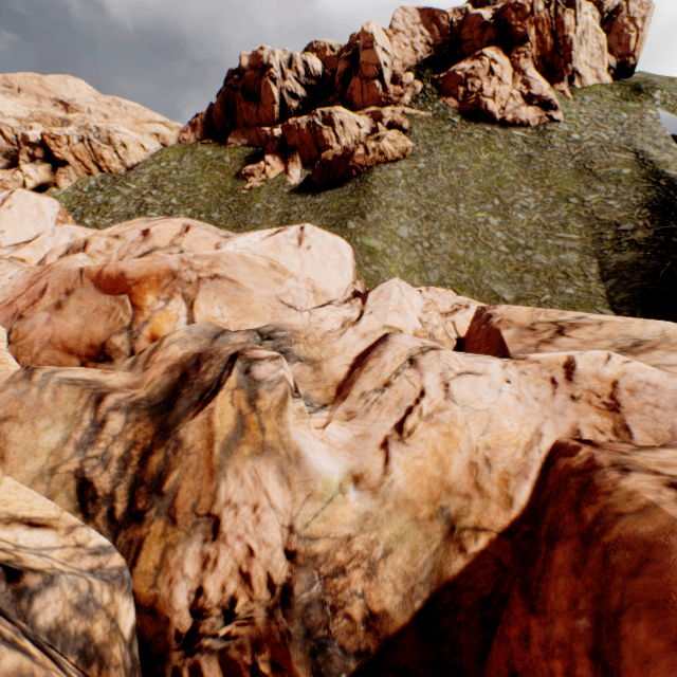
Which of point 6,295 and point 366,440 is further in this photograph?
point 6,295

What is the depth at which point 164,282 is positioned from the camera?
28.5 ft

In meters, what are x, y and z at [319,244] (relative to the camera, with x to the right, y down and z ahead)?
(-0.74, -3.76, 13.59)

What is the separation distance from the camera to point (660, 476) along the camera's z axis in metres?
4.96

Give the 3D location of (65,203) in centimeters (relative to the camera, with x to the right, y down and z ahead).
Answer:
(-3378, -1666, 4181)

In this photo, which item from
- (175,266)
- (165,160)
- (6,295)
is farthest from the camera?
(165,160)

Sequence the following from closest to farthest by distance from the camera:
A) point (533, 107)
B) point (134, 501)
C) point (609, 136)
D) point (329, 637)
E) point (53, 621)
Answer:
point (53, 621)
point (329, 637)
point (134, 501)
point (609, 136)
point (533, 107)

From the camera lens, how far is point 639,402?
6.64 meters

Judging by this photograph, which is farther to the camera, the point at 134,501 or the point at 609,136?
the point at 609,136

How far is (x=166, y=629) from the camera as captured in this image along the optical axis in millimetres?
5199

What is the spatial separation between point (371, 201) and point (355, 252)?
737 centimetres

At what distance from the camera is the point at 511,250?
29.3 meters

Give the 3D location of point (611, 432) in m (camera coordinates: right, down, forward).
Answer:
(5.20, 1.78, 6.44)

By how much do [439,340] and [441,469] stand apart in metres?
6.37

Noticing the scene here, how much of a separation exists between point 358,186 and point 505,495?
110ft

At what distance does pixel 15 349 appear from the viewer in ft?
28.3

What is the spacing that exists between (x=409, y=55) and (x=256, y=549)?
6149cm

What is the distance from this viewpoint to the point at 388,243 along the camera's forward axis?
2886 centimetres

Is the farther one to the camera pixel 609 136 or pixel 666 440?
pixel 609 136

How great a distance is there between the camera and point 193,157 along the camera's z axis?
4766 cm

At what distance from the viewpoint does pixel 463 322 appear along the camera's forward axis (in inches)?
709

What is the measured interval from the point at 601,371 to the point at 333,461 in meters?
6.10

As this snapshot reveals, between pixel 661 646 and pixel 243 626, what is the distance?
5168mm
